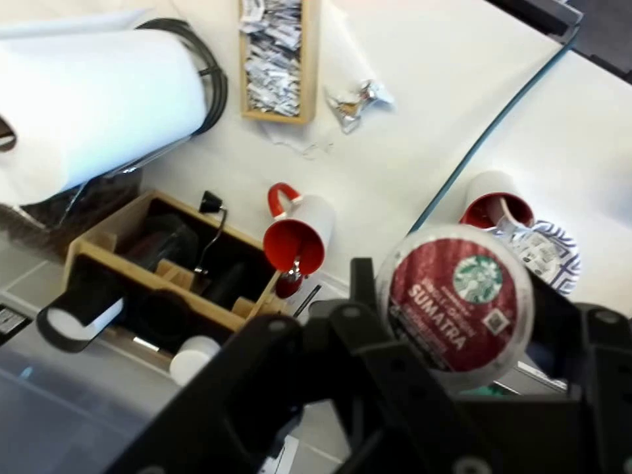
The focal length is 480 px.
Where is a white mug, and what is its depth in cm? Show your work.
Position in the image: (296, 237)
Edge pixels: (271, 225), (330, 235)
Size in pixels = √((330 - 271)² + (235 - 225)²) = 60 px
Physical size ≈ 8.5 cm
Depth = focal length · physical size / size in pixels = 480 · 8.5 / 60 = 68.0 cm
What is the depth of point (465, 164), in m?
0.656
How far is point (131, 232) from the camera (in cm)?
74.4
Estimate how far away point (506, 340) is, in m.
0.141
